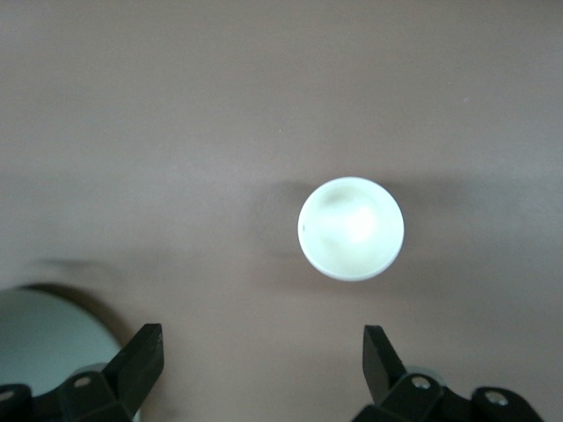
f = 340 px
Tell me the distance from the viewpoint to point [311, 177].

33.5cm

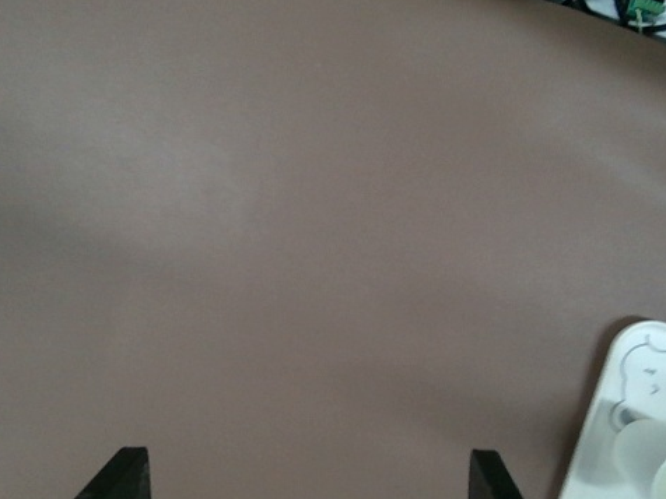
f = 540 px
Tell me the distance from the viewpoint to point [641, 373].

45.9cm

